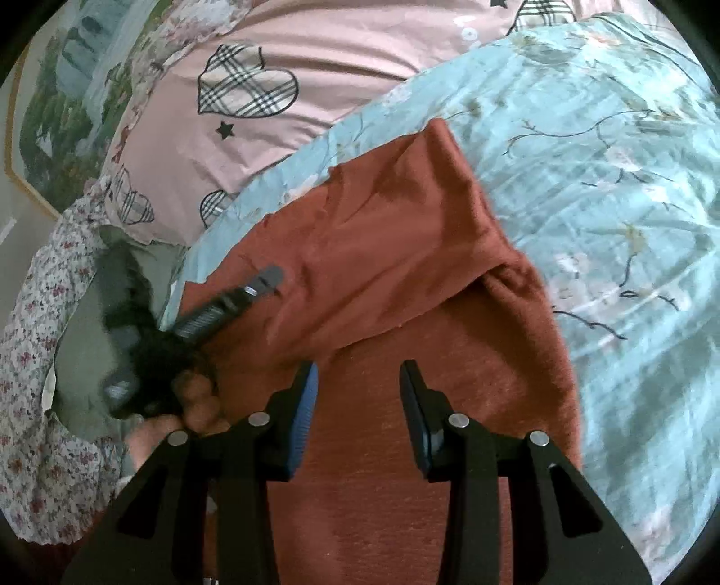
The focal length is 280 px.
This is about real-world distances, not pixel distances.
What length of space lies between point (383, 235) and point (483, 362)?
0.15 m

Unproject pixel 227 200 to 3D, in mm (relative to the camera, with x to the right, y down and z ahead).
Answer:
(-313, -234, 586)

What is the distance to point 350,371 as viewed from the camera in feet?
0.65

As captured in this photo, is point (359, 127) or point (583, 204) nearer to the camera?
point (583, 204)

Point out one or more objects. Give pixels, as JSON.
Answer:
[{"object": "pale blue floral bedsheet", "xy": [607, 180]}]

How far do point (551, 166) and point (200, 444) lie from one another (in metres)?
0.27

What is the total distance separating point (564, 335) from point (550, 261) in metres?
0.05

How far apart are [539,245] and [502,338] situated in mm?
72

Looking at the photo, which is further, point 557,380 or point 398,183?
point 398,183

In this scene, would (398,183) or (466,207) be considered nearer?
(466,207)

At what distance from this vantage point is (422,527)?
3.92 inches

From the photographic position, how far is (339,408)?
0.611 feet

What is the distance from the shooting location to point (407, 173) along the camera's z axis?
0.835ft

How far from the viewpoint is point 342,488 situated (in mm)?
144

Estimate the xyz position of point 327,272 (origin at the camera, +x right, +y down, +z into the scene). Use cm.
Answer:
(-3.0, -2.6, 28.6)

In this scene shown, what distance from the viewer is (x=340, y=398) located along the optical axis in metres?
0.19

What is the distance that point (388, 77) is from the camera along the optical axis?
35.9 cm

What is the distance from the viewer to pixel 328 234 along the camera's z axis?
32.2cm
